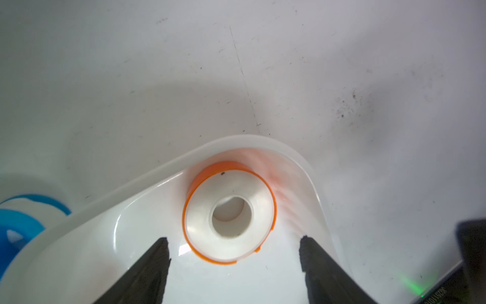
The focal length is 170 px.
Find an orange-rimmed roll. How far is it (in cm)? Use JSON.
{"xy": [231, 238], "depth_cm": 12.8}
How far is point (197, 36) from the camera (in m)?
0.130
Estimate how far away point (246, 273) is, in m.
0.165
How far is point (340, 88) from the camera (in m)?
0.163
